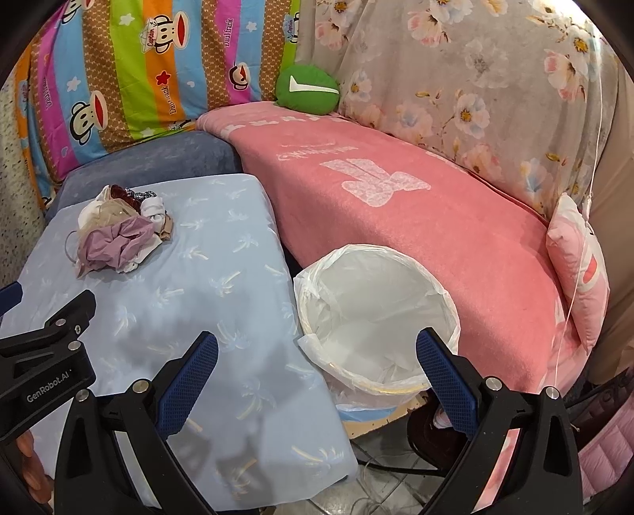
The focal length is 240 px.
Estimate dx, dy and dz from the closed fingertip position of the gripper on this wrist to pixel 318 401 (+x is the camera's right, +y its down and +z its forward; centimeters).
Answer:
(-0.1, 11.5, 11.7)

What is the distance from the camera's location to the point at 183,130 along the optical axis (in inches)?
36.32

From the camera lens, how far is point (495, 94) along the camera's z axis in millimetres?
539

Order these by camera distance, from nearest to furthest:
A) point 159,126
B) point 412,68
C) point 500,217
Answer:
point 500,217 → point 412,68 → point 159,126

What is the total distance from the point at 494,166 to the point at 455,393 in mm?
986

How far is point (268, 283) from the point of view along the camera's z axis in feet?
1.170

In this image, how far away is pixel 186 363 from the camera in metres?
0.081

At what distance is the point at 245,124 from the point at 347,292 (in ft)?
2.542

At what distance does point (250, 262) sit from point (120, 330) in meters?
0.233

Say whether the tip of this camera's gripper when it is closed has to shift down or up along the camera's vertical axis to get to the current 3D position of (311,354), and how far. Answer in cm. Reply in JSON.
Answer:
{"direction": "down", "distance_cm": 6.5}

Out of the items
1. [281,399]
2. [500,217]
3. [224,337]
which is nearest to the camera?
[281,399]

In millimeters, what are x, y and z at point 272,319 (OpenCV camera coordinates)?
(-60, 69, 314)

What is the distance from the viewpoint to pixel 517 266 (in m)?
0.417

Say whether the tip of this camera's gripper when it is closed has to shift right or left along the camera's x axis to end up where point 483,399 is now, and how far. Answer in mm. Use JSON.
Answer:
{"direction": "right", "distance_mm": 56}

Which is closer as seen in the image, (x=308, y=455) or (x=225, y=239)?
(x=308, y=455)

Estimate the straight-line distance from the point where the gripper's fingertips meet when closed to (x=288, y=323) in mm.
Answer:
192

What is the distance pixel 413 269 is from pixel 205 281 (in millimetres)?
337

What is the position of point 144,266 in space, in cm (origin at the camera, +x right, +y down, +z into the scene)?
(-29.0, 0.1, 33.6)

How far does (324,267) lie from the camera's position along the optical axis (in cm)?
37.3

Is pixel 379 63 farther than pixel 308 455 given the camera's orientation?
Yes

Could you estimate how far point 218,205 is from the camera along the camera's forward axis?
0.485 metres

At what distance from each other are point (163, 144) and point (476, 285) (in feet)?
3.844

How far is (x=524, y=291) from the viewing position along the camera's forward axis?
0.366m

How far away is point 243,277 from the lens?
0.356 metres

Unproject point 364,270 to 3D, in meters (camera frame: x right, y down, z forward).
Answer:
(0.084, 0.008, 0.444)

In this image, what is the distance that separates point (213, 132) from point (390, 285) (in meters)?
0.938

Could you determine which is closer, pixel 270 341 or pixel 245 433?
pixel 245 433
